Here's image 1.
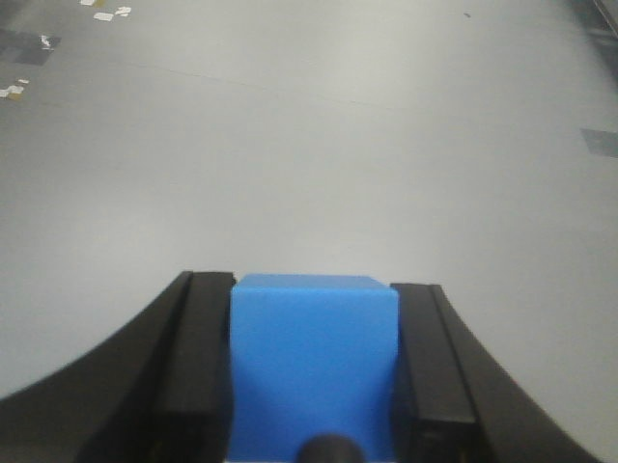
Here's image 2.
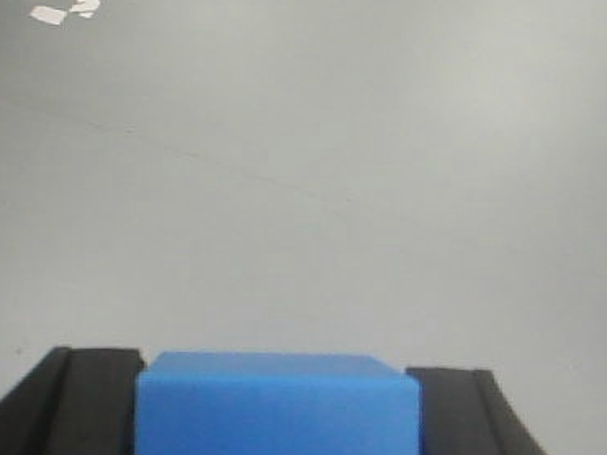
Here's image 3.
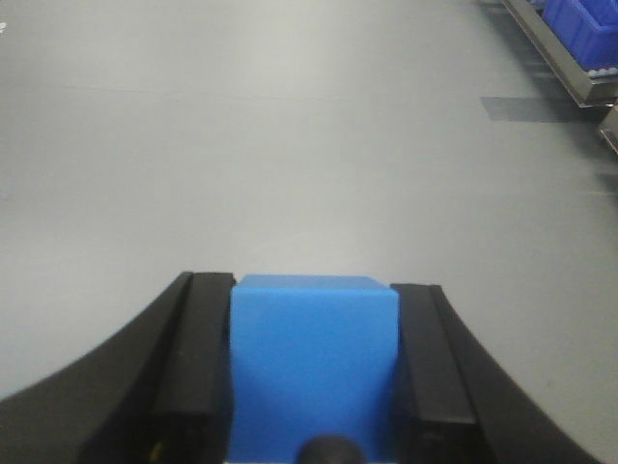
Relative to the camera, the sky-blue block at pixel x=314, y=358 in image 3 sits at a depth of 9.7 cm.
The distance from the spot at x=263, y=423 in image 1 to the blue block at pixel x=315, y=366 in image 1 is 1.4 cm.
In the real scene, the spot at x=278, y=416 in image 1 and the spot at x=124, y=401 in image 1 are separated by 3.5 cm, point to point.
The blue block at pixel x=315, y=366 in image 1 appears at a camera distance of 9.1 cm.
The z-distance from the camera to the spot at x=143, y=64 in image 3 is 185.9 cm.
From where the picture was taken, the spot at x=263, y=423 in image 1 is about 9.1 cm away.
